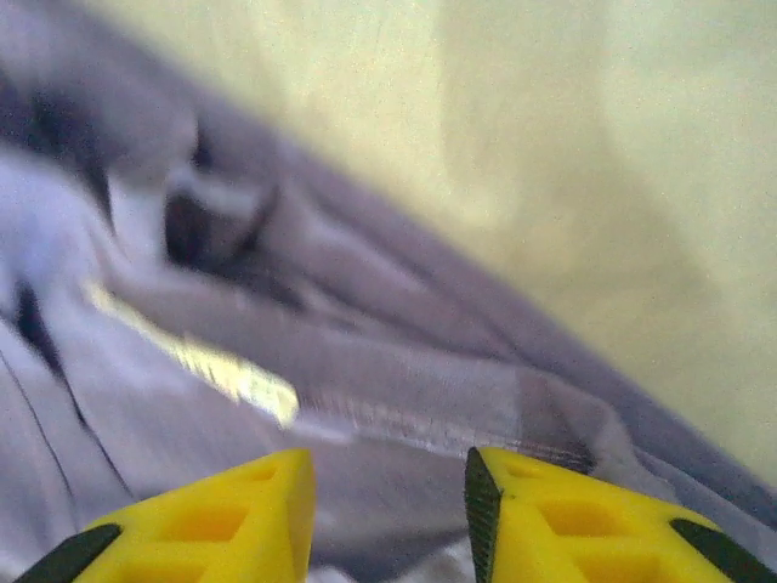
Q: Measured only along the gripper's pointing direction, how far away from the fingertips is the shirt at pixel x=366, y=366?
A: 32 mm
